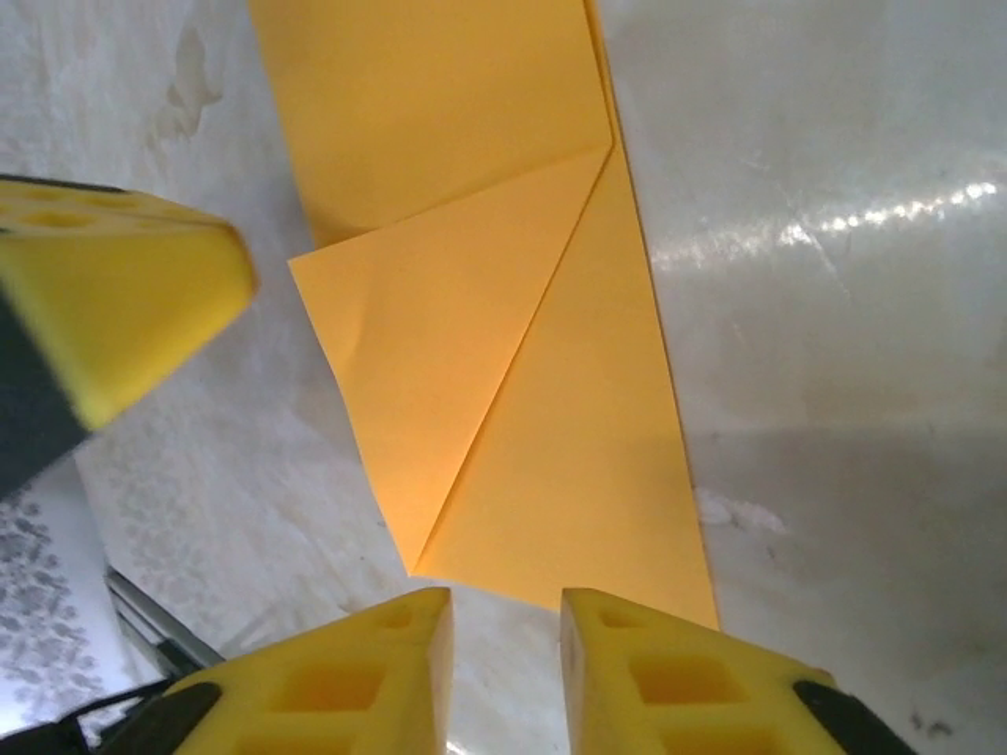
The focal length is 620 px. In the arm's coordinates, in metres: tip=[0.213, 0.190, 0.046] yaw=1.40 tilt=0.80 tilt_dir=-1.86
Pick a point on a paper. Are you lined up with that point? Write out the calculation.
Paper: at (477, 290)
Going straight down, the gripper lands at: (647, 519)
Offset right in the image: about -0.046 m
Offset up in the image: about 0.038 m
Image right, in the arm's axes = (cos(yaw), sin(yaw)) = (cos(1.40), sin(1.40)) = (0.170, 0.985)
Image up, in the arm's axes = (-sin(yaw), cos(yaw)) = (-0.985, 0.170)
Move = offset right * image right + offset up * image up = -0.046 * (0.170, 0.985) + 0.038 * (-0.985, 0.170) = (-0.045, -0.039) m
Goal = tip + move = (0.213, 0.190) + (-0.045, -0.039) = (0.168, 0.151) m
Distance to move = sqrt((-0.045)^2 + (-0.039)^2) = 0.060 m
Lined up (within 0.02 m)? 0.060 >= 0.02, so no
